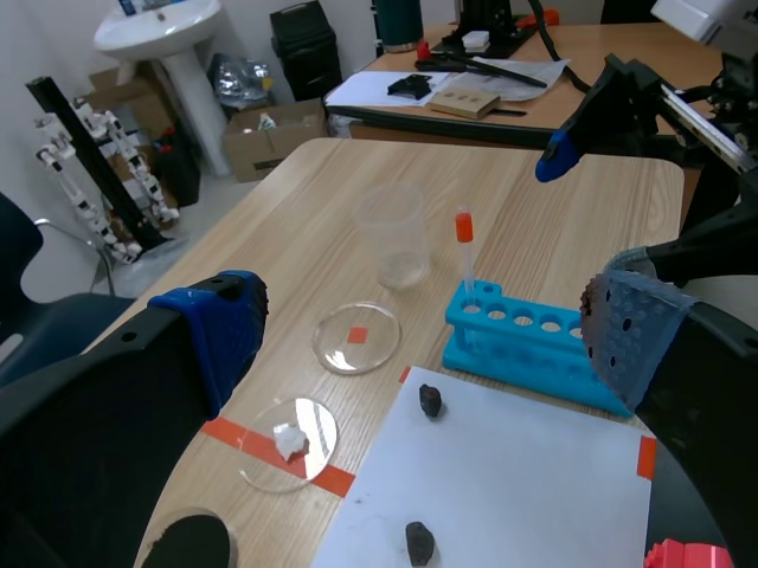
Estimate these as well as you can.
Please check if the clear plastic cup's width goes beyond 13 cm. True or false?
False
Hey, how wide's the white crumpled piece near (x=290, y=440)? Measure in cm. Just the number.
2.4
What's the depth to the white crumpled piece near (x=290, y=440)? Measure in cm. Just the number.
40.2
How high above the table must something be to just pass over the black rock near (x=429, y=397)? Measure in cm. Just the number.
2.1
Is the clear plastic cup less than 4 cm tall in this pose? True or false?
False
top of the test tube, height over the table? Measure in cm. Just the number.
15.5
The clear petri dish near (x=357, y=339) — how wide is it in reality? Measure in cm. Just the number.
9.1
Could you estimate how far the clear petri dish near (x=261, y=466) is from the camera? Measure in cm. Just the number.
40.2
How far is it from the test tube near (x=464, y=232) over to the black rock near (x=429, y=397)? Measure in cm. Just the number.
14.4
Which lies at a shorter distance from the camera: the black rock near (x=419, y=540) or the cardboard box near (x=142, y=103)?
black rock
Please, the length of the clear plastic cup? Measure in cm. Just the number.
11.4
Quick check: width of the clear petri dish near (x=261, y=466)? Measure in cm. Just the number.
9.1
